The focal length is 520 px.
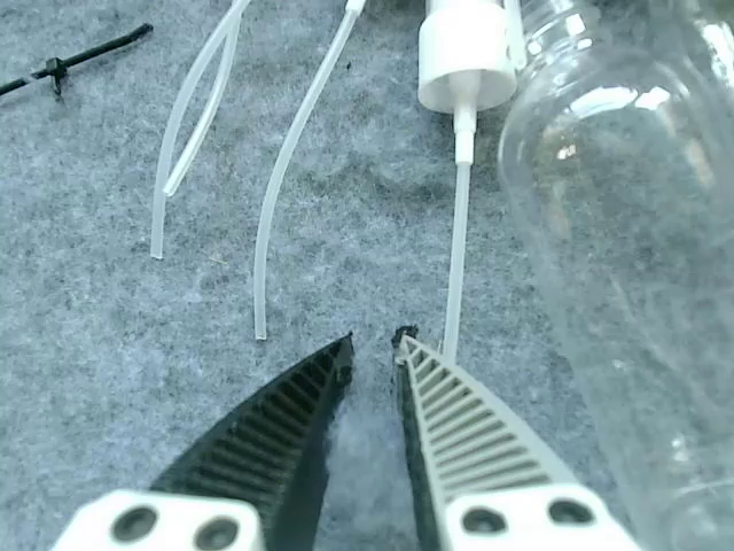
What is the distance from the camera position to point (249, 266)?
0.479 ft

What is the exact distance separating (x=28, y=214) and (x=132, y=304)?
0.159 ft

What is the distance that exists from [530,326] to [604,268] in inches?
0.88

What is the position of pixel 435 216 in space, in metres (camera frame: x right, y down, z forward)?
(0.018, -0.015, 0.135)

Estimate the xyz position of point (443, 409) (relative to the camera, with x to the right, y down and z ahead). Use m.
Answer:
(0.015, 0.027, 0.103)

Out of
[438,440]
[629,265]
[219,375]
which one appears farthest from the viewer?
[219,375]

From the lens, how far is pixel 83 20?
0.164m

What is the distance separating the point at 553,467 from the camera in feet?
0.282

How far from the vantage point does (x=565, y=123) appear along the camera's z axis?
4.55 inches

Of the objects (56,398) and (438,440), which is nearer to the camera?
(438,440)

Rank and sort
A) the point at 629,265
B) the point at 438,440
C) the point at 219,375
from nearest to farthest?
the point at 438,440 → the point at 629,265 → the point at 219,375

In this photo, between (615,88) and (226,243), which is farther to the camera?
(226,243)

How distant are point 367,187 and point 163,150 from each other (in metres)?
0.064

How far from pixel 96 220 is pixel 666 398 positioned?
163mm

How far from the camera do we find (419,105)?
0.136 metres

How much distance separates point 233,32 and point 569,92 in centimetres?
9.6

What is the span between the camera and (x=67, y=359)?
0.159 m

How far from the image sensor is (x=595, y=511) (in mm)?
75

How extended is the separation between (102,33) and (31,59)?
0.091 feet

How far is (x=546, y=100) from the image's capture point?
0.113 metres

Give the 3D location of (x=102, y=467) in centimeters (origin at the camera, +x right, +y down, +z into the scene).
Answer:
(-7.8, 5.7, 15.4)

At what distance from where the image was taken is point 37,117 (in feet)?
0.545
